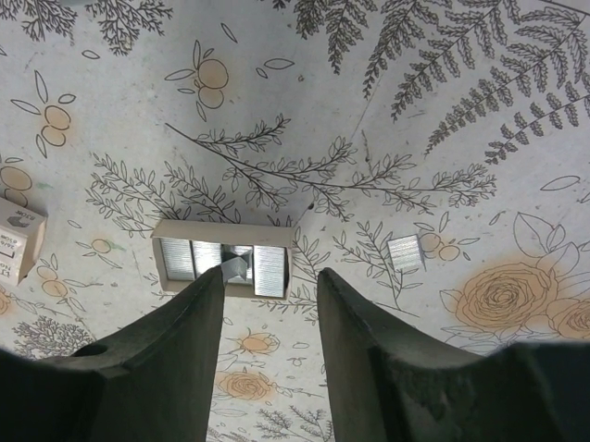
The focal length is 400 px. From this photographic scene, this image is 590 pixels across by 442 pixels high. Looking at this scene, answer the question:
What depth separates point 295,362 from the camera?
21.2 centimetres

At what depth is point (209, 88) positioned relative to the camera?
0.439 feet

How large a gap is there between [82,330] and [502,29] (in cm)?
22.5

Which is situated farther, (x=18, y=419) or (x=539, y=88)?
(x=539, y=88)

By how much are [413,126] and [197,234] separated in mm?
88

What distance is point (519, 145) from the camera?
0.467 feet

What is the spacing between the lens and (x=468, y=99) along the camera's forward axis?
13.4cm

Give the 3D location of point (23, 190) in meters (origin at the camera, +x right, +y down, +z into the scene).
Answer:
(-0.112, -0.013, 0.158)

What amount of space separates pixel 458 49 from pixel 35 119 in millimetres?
147

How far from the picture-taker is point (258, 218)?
0.533 feet

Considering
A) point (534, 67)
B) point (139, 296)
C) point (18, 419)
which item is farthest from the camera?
point (139, 296)

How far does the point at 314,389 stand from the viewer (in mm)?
226

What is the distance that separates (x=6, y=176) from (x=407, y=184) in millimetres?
159

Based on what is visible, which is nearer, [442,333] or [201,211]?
[201,211]

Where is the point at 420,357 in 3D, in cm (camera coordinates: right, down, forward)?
(2.1, 2.3, 6.8)

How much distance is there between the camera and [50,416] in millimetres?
39

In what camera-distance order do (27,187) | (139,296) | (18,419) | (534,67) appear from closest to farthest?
1. (18,419)
2. (534,67)
3. (27,187)
4. (139,296)

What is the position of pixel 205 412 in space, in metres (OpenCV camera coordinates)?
(-0.025, 0.053, 0.107)

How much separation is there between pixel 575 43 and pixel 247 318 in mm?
164

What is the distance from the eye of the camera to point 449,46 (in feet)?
0.41

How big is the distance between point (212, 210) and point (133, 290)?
64 millimetres

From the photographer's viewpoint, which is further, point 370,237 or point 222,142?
point 370,237

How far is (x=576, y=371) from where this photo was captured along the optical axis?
33 millimetres
